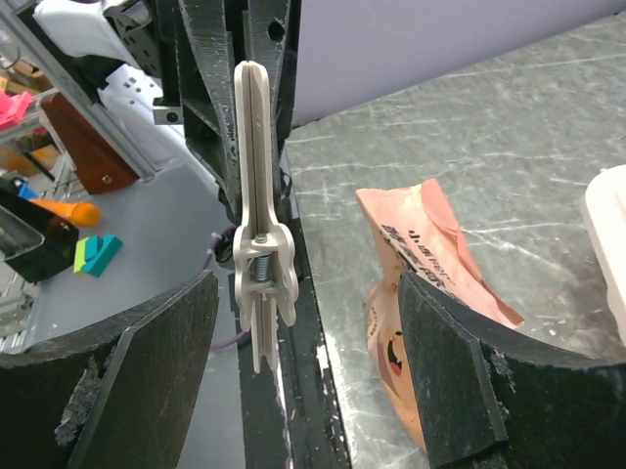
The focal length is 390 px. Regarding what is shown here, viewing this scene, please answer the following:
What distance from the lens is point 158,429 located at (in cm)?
9.7

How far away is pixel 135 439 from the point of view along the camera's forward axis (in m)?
0.085

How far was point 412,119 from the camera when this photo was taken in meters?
0.692

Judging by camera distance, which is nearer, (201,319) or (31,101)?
(201,319)

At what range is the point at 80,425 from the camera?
6.6 centimetres

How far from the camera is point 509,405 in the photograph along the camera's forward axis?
61mm

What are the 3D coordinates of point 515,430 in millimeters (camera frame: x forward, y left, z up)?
(61, -31, -32)

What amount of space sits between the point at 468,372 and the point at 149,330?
0.238 feet

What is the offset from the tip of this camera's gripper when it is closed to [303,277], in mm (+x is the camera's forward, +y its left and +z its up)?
(410, 19, -46)

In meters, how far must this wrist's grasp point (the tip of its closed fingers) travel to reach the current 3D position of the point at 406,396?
0.252

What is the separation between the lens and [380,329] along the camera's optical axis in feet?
1.223

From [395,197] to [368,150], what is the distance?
0.300 m

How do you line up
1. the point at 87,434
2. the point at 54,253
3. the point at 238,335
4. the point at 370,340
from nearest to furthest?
the point at 87,434 < the point at 370,340 < the point at 238,335 < the point at 54,253

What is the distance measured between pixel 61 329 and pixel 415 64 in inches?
31.41

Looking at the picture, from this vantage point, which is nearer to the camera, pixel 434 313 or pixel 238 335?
pixel 434 313

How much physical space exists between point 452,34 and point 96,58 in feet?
1.998

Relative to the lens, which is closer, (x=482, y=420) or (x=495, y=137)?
(x=482, y=420)

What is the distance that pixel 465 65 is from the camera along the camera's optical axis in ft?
2.553

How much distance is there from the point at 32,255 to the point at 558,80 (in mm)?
958

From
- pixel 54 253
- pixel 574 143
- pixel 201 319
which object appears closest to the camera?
pixel 201 319

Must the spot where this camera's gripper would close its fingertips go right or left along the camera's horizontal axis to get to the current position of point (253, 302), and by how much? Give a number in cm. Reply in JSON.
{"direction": "left", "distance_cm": 2.0}

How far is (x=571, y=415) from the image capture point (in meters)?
0.051

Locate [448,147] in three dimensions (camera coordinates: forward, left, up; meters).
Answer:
(0.631, -0.211, 0.141)

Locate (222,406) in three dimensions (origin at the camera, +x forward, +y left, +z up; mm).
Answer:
(477, 122, -218)

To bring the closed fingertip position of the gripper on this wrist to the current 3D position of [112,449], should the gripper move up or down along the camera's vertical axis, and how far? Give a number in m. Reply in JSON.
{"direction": "down", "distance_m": 0.026}

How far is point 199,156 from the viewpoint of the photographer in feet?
0.647

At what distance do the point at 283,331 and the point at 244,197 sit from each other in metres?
0.403
